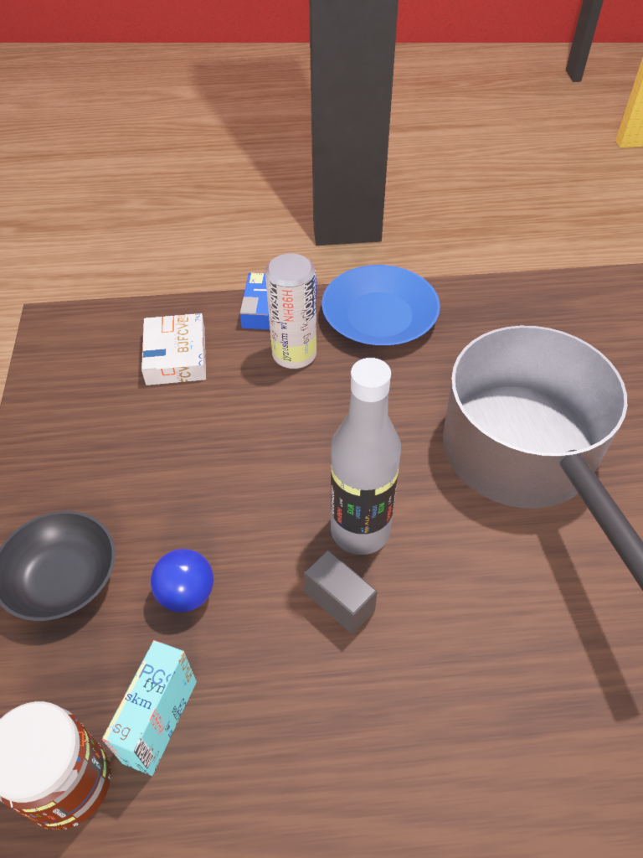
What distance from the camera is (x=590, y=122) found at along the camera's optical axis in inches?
100.81

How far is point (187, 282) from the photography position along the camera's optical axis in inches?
81.26

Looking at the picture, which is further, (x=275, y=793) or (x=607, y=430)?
(x=607, y=430)

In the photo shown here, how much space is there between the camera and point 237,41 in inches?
115.80

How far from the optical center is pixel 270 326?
838mm

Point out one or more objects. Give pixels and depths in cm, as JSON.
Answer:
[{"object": "ball", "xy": [182, 580], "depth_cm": 64.9}, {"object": "can", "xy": [291, 310], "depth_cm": 79.7}]

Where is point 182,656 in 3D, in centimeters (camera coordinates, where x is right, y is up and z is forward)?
(-11.1, -18.2, 59.1)

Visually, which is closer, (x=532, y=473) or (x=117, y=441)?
(x=532, y=473)

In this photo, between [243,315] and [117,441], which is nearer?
[117,441]

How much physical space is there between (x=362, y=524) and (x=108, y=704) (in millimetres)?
270

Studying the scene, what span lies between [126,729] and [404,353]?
1.715 ft

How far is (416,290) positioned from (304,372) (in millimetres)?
190

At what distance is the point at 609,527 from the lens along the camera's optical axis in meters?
0.62

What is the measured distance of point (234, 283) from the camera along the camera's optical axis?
6.760 feet

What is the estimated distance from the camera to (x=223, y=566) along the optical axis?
0.72 metres

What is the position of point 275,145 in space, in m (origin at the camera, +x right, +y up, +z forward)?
(-0.156, 0.954, 2.488)

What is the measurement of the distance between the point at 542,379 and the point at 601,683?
0.33 metres

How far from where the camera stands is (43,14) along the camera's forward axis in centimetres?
287.3
